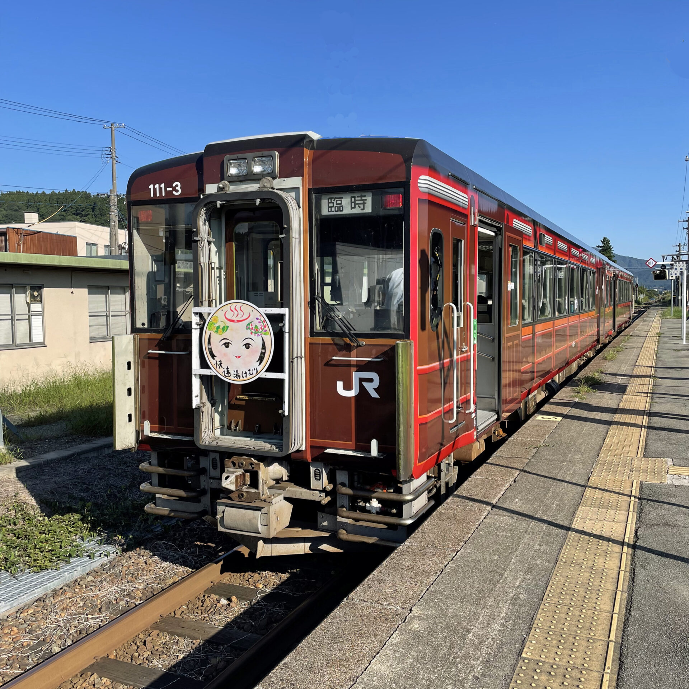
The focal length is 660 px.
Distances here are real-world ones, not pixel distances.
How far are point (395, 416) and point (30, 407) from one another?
388 inches

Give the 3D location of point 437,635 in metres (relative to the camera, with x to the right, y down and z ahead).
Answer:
(0.49, 1.55, 3.52)

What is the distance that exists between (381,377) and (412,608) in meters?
1.56

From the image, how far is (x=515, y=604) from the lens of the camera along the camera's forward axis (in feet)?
12.7

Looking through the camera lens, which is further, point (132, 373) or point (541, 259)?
point (541, 259)

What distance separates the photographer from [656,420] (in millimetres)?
9406

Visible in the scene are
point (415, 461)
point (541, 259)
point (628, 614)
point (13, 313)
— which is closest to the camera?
point (628, 614)

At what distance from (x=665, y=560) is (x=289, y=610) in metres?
2.75

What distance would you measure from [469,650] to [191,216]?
3.73m

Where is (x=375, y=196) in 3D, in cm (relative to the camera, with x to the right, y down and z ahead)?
(22, -105, 468)

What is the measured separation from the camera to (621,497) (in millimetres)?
5855

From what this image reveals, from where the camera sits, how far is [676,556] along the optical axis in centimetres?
459

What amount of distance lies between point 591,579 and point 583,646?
84 cm

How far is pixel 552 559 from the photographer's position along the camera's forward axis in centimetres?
449

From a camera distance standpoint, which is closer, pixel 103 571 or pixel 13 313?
pixel 103 571

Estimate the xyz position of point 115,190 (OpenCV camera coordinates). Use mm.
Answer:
(-12563, -8418, 36219)

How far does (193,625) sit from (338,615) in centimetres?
155

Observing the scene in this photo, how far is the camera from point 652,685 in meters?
3.15

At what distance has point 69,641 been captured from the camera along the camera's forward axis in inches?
180

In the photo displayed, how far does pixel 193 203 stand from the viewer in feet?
17.3

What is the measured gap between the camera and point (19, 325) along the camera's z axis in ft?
45.3

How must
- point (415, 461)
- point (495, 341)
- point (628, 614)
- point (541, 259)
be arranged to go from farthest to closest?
1. point (541, 259)
2. point (495, 341)
3. point (415, 461)
4. point (628, 614)
